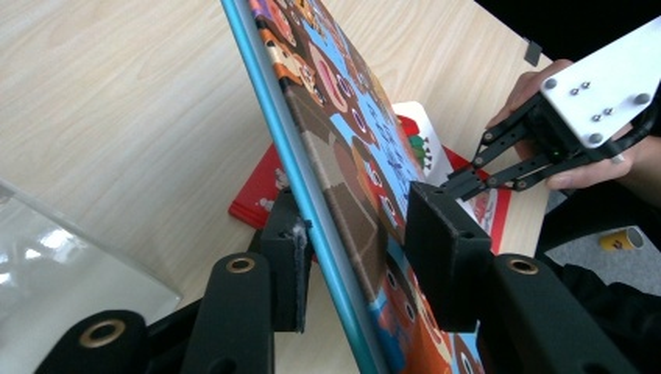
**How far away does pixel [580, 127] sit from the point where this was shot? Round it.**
approximately 9 in

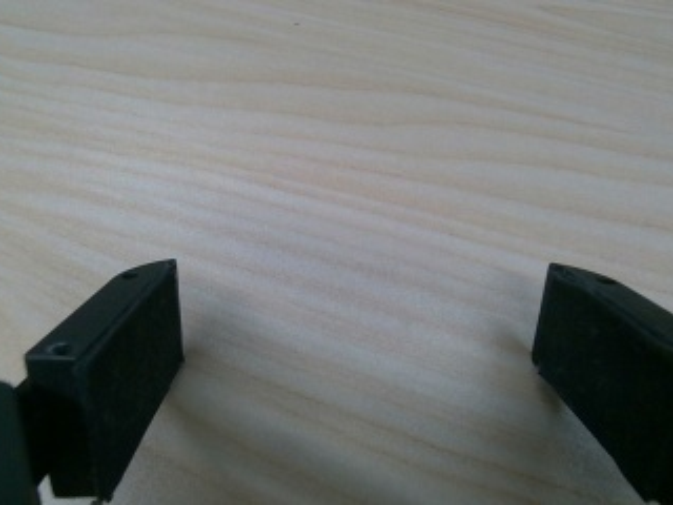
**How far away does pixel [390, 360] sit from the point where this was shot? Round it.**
approximately 4 in

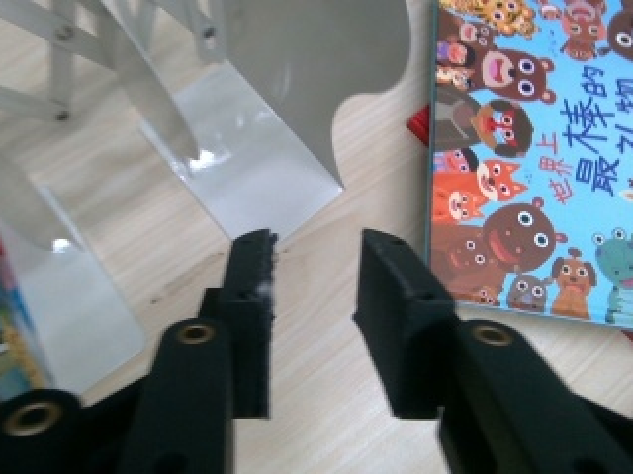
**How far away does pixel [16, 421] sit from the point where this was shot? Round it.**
approximately 2 in

